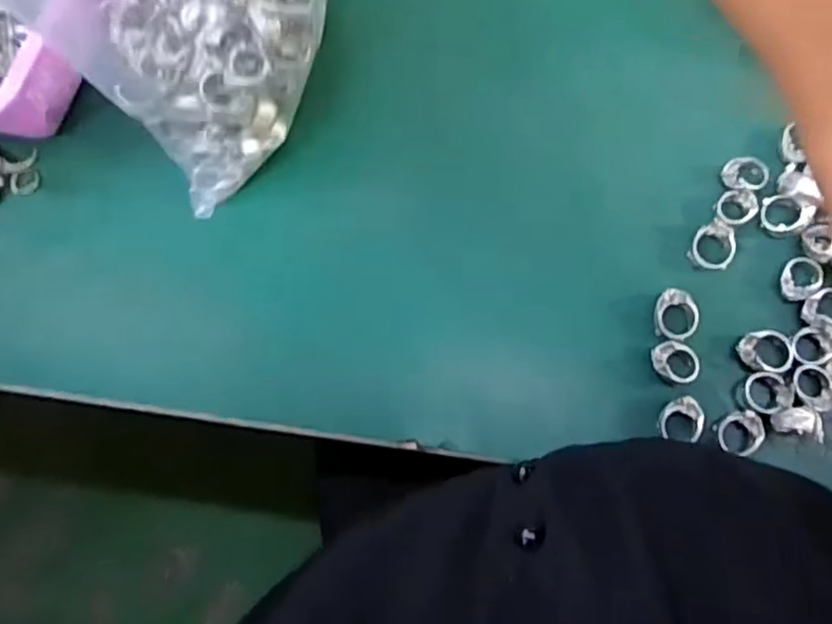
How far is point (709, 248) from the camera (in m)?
0.43
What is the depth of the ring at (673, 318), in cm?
41.8
